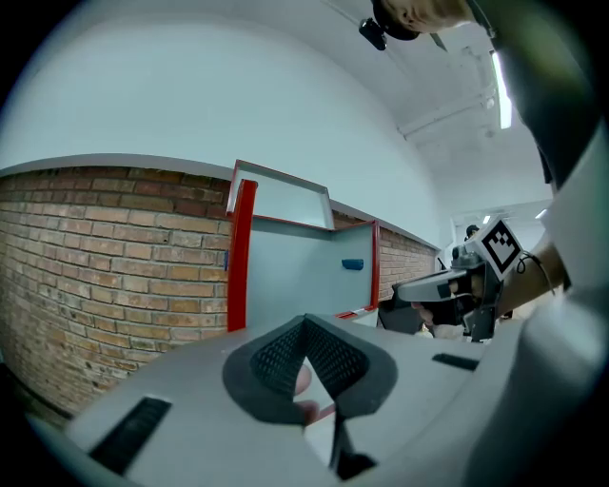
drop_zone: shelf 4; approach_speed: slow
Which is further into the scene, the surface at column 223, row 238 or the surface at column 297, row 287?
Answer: the surface at column 223, row 238
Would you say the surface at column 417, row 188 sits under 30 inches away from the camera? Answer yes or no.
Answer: no
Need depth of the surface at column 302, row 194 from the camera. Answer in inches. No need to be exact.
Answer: about 20 inches
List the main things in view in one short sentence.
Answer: A dark gripper, an open box with red edges, a brick and white wall, a second device with a black-and-white square tag, and part of a person are in view.
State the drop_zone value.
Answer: shelf 4
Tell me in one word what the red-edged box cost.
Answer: Unknown
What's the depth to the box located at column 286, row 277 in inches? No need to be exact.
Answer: about 15 inches
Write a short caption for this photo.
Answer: Gripper facing an open red-edged box
